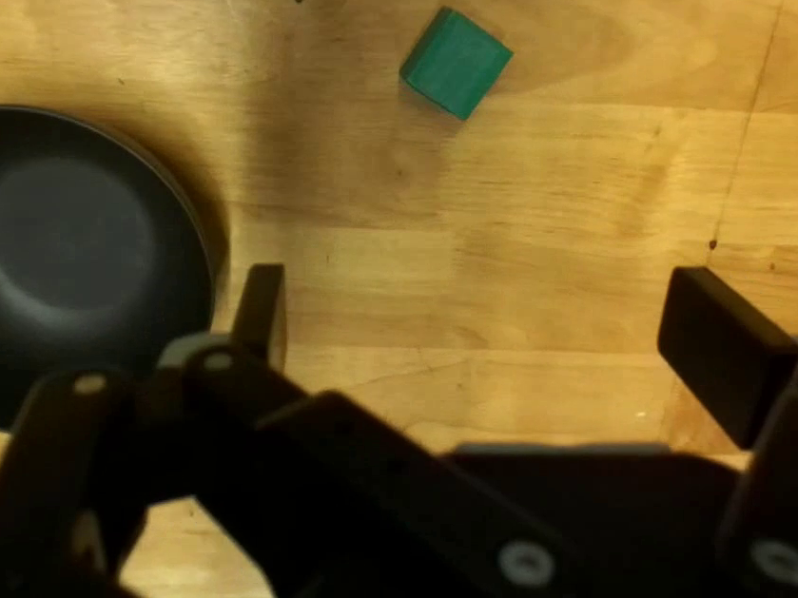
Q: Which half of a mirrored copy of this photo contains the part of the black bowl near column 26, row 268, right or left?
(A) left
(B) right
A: B
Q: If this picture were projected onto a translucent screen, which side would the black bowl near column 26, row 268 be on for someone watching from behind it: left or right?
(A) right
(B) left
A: A
